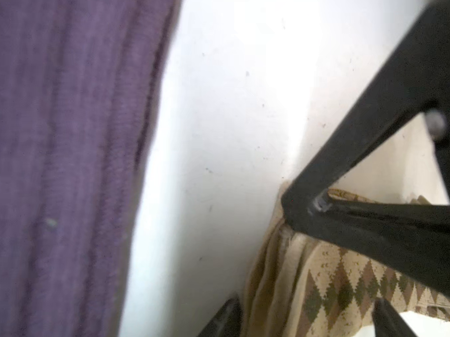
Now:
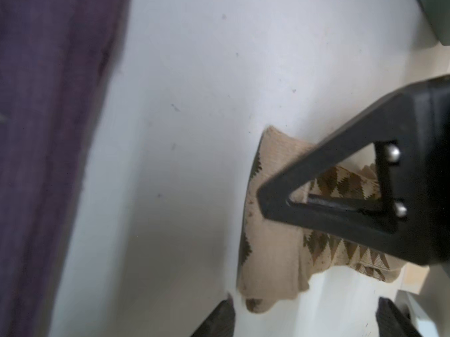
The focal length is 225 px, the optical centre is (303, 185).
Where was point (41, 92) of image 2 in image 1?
[89, 190]
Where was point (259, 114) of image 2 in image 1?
[290, 158]
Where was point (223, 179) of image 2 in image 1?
[260, 230]
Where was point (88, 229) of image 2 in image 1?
[139, 304]
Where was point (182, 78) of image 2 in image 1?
[212, 142]
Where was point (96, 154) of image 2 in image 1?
[141, 231]
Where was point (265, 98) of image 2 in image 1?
[294, 140]
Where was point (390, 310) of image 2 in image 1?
on the gripper
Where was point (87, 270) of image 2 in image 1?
out of view
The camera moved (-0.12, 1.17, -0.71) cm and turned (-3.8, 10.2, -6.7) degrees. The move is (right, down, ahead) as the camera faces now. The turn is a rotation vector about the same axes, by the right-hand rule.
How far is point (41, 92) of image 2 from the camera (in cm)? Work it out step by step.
Match in image 1: (89, 190)
Lens distortion: small, but non-square pixels can throw off triangulation
Depth ≈ 5.4 cm
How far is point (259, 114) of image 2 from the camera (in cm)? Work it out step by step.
Match in image 1: (290, 158)
Lens distortion: small, but non-square pixels can throw off triangulation
Depth ≈ 11.0 cm
